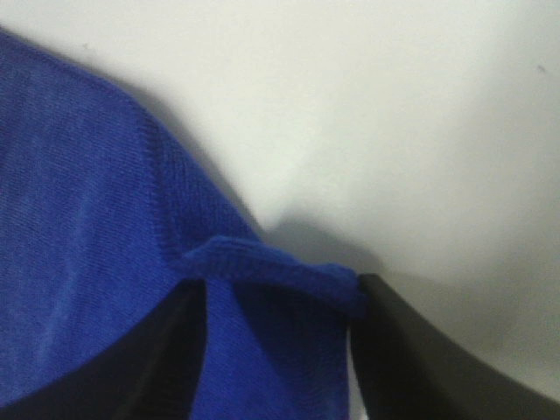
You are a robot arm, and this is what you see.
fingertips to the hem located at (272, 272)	14 millimeters
